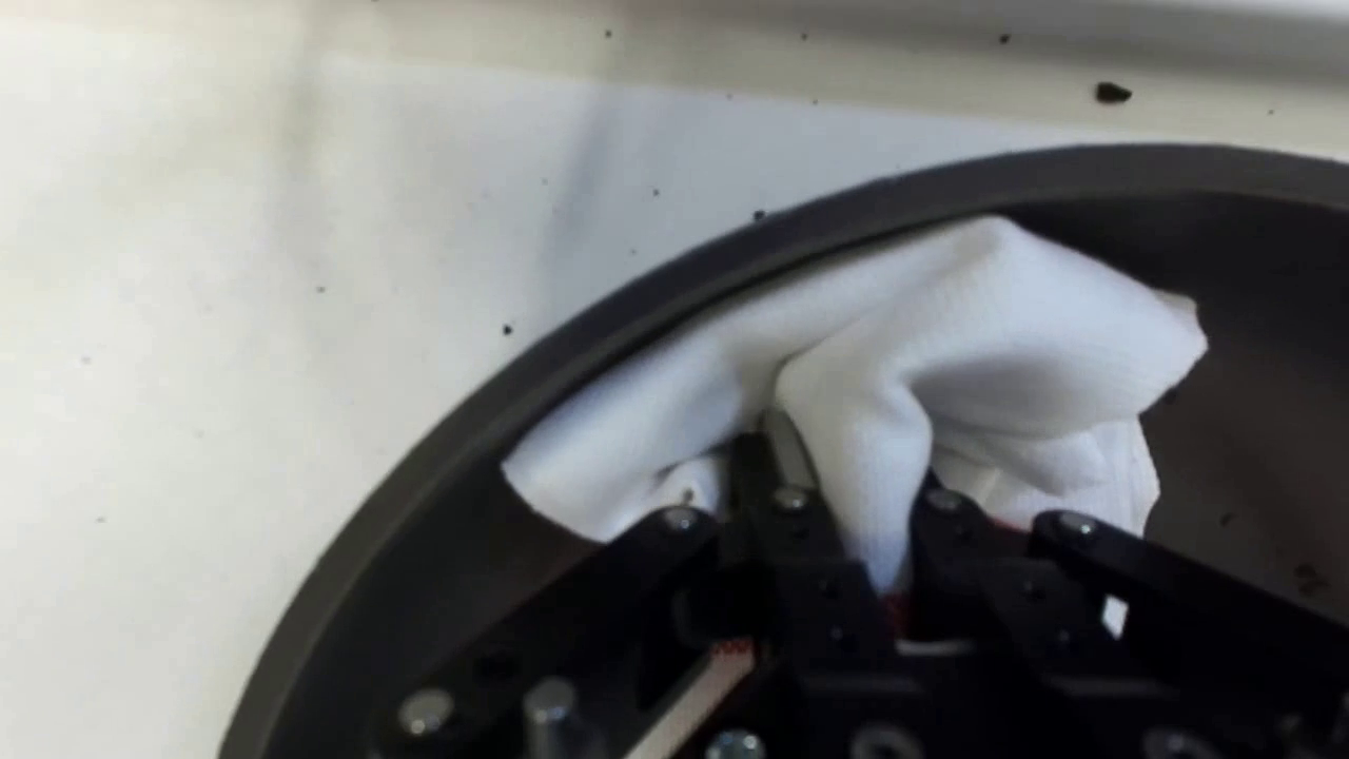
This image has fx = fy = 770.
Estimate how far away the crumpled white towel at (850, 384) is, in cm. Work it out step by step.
Physical size ~ 5.6 cm
Endpoints: (823, 265), (897, 585)
Size in pixels = sqrt((897 - 823)**2 + (585 - 265)**2) = 328 px
Depth = focal length * physical size / size in pixels = 770 * 5.6 / 328 = 13.1 cm
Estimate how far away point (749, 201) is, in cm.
16.6
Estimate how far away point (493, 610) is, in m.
0.176
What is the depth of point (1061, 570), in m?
0.114
